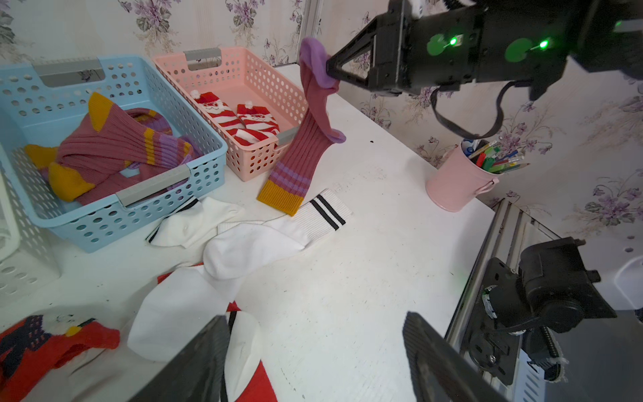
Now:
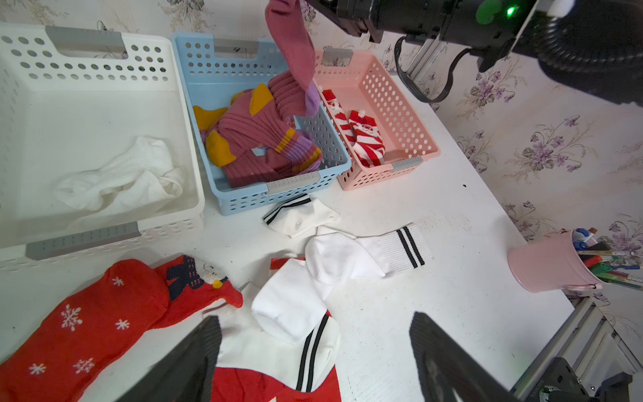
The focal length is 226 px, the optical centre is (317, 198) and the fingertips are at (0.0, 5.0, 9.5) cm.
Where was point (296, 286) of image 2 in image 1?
[185, 294]
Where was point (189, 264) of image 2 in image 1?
[33, 322]
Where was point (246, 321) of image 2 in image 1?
[130, 360]
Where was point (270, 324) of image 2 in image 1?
[159, 351]
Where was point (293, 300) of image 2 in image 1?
[184, 311]
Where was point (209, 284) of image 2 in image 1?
[59, 335]
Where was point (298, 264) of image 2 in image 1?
[189, 270]
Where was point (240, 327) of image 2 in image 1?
[122, 371]
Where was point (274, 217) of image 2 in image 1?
[156, 232]
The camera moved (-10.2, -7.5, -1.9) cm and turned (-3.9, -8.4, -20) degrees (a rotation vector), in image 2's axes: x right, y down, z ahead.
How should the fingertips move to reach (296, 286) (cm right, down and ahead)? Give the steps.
Match in image 1: (185, 294)
Lens distortion: small
Without the rotation = (185, 294) rotated by (3.9, 8.4, 20) degrees = (208, 230)
Disparity in x = 208 - 296 = -88 px
Pixels from centre = 208 - 317 = -109 px
Depth = (focal length × move right - pixels from centre × move ahead) / disparity = (226 × (-10.2) - (-109) × (-1.9)) / (-88) = (-2305.2 - 207.1) / (-88) = -2512.3 / (-88) = 28.5 cm
Right of the camera ≈ -2.7 cm
Down from the camera ≈ 10.5 cm
Offset = (right, down, depth) - fingertips = (-2.7, 10.5, 28.5) - (0.0, 5.0, 9.5) = (-2.7, 5.5, 19.0) cm
Is that point where the fingertips would close? no
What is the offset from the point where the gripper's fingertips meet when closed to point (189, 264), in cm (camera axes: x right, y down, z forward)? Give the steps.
Match in image 1: (33, 322)
Lens distortion: small
Without the rotation = (33, 322) rotated by (3.9, 8.4, 20) degrees = (92, 205)
Disparity in x = 92 - 189 = -97 px
Pixels from centre = 92 - 317 = -225 px
Depth = (focal length × move right - pixels from centre × move ahead) / disparity = (226 × (-10.2) - (-225) × (-1.9)) / (-97) = (-2305.2 - 427.5) / (-97) = -2732.7 / (-97) = 28.2 cm
Right of the camera ≈ -16.0 cm
Down from the camera ≈ 7.7 cm
Offset = (right, down, depth) - fingertips = (-16.0, 7.7, 28.2) - (0.0, 5.0, 9.5) = (-16.0, 2.7, 18.7) cm
Is that point where the fingertips would close? no
